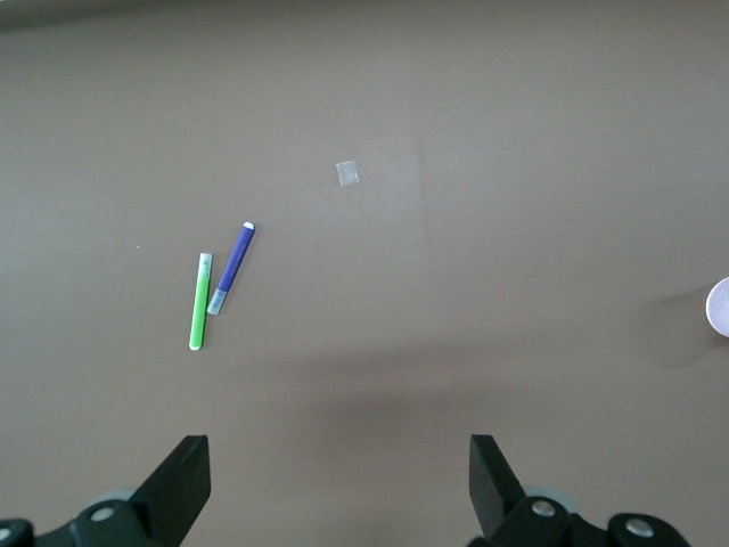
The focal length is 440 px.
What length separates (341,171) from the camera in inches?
21.99

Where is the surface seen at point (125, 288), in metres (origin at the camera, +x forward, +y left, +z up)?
(0.589, 0.325, -0.014)

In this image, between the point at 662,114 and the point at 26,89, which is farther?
the point at 26,89

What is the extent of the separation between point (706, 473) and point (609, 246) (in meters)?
0.318

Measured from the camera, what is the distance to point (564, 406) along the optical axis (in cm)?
56.4

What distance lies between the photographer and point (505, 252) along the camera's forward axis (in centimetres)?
55.4

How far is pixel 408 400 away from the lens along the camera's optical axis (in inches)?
22.65

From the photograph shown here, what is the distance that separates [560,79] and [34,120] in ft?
2.220

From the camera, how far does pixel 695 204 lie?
53.3 cm

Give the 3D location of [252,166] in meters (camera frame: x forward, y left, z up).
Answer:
(0.565, 0.148, 0.143)

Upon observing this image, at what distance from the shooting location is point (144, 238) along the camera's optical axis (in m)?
0.582

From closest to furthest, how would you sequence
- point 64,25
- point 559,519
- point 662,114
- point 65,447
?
point 559,519, point 662,114, point 64,25, point 65,447

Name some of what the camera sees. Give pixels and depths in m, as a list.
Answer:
- purple pen (232, 268): 0.574 m
- lime green pen (199, 302): 0.579 m

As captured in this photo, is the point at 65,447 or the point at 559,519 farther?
the point at 65,447

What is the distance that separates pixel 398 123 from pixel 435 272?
0.630 feet

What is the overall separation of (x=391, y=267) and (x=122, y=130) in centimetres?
39.4

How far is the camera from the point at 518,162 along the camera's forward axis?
1.780ft

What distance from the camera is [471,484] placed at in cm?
14.9
